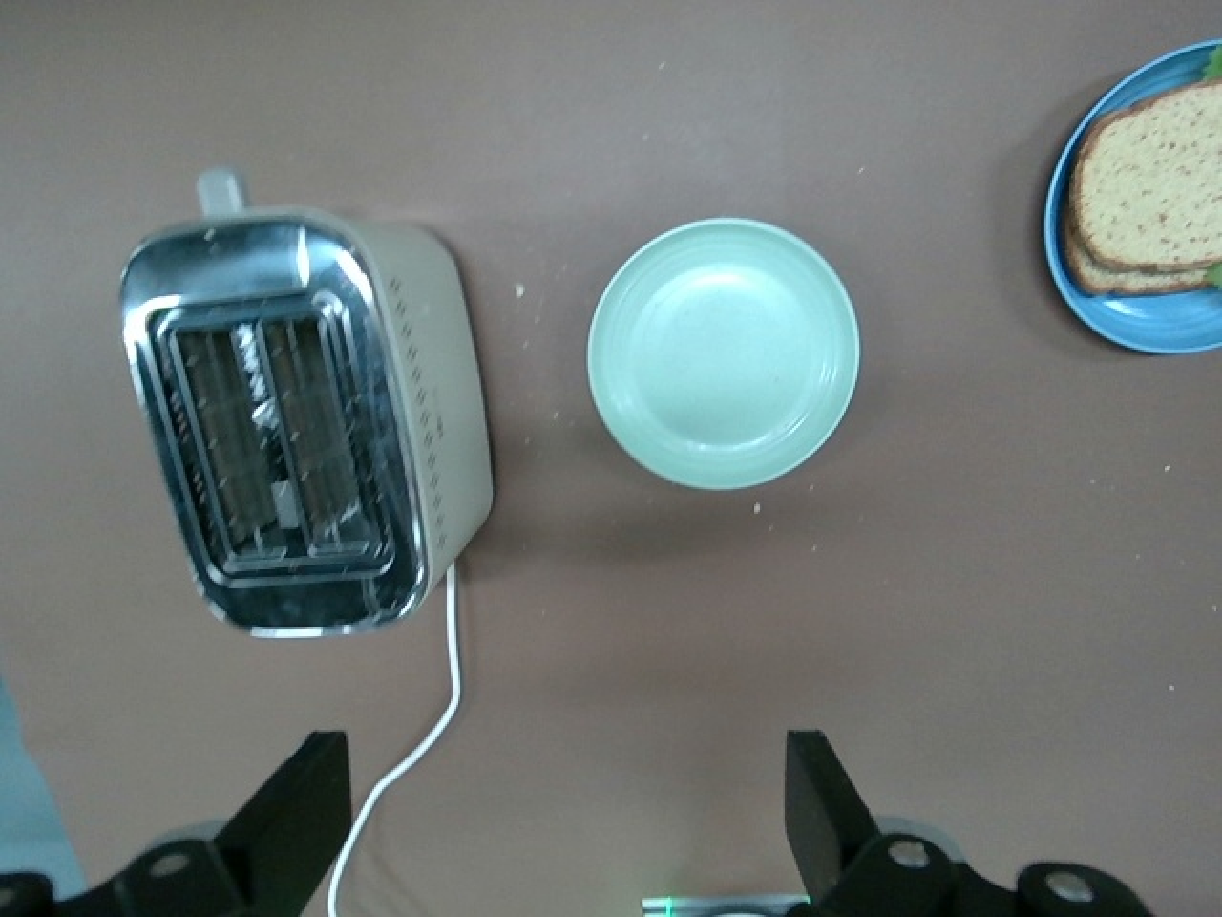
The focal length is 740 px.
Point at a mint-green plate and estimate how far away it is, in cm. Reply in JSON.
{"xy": [722, 354], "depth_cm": 56.2}
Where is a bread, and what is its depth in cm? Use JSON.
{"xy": [1148, 170], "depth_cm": 47.2}
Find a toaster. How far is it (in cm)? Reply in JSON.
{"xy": [298, 342], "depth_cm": 43.8}
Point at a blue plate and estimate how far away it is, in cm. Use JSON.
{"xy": [1177, 323], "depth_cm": 52.6}
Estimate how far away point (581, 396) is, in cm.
58.7
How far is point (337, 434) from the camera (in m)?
0.47
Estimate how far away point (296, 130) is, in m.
0.55
